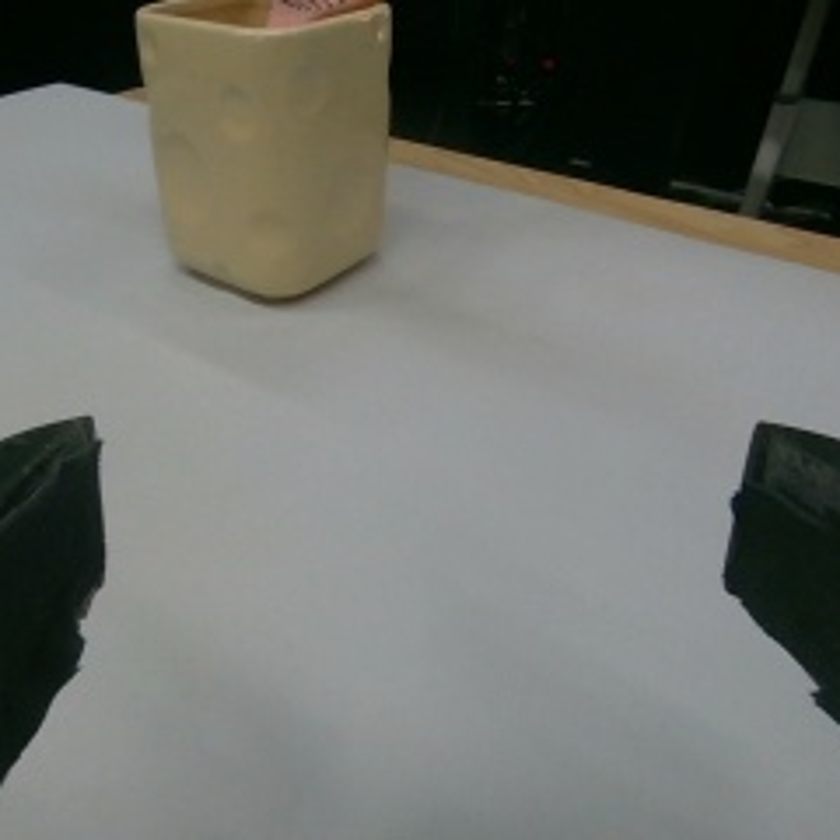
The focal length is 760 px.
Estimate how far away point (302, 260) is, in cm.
32.1
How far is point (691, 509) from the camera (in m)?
0.231
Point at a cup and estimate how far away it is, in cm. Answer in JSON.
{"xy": [271, 148], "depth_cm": 28.8}
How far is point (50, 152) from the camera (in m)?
0.501
